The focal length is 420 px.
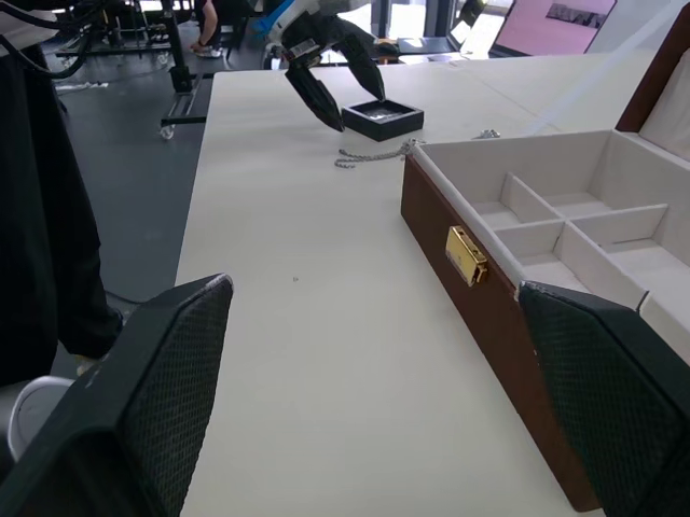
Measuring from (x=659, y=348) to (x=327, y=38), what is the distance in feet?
1.361

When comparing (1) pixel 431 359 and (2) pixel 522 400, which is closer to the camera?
(2) pixel 522 400

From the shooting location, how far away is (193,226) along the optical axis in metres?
0.320

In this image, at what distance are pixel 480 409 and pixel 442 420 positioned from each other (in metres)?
0.020

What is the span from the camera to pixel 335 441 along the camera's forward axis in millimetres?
182

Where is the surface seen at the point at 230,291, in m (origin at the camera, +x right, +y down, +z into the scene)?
(-0.027, 0.008, 0.101)

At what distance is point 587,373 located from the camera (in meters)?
0.075

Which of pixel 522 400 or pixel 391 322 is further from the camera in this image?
pixel 391 322

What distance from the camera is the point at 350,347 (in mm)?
225

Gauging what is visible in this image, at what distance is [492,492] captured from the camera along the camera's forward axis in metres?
0.165

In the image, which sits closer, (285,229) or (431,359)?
(431,359)

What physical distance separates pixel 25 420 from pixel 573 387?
12.90 inches

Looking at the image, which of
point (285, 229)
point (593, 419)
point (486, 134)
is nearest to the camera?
point (593, 419)

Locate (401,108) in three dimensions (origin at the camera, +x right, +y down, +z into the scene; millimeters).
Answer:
(68, -175, 487)

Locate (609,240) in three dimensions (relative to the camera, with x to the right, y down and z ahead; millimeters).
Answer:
(179, -12, 279)

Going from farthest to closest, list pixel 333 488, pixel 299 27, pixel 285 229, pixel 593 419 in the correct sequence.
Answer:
1. pixel 299 27
2. pixel 285 229
3. pixel 333 488
4. pixel 593 419

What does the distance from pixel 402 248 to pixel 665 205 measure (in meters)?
0.176

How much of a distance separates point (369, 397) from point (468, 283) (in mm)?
76

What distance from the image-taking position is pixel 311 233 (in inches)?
12.31

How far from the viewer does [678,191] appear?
27.0 cm

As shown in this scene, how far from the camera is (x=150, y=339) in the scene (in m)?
0.066

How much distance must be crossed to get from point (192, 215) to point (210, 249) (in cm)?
5.3

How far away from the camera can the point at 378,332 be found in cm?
23.3
